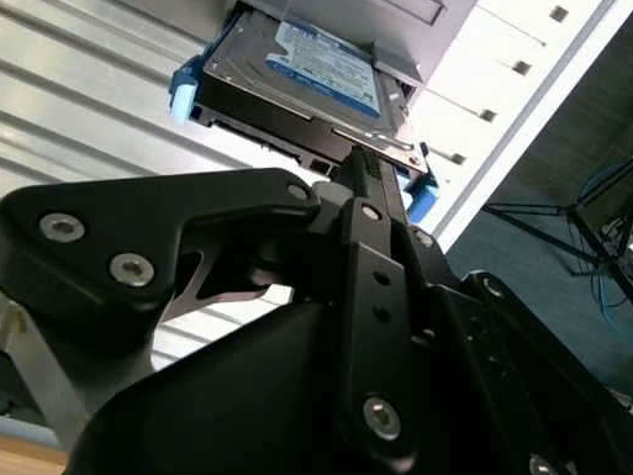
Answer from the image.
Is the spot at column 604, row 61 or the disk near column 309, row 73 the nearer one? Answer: The disk near column 309, row 73
